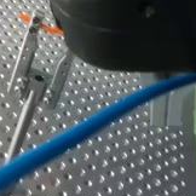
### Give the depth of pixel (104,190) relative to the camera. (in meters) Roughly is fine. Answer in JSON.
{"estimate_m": 0.35}

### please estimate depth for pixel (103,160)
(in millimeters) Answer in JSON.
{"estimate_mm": 377}

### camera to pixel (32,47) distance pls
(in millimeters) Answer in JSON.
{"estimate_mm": 228}

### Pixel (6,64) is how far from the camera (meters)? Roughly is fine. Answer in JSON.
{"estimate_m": 0.44}

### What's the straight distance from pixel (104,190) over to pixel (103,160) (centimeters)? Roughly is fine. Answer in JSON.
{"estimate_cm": 3}

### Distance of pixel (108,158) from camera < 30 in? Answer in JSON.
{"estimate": true}

